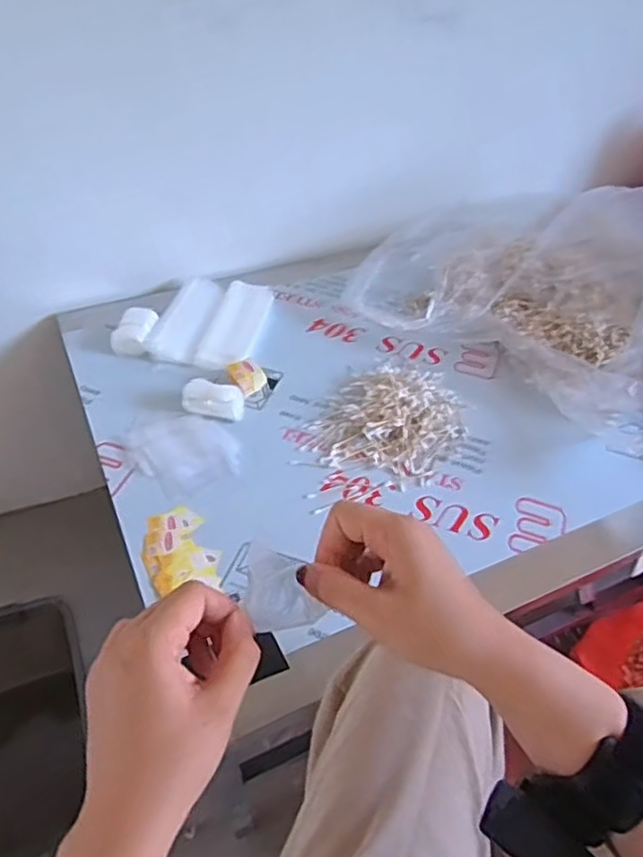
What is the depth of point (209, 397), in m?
0.96
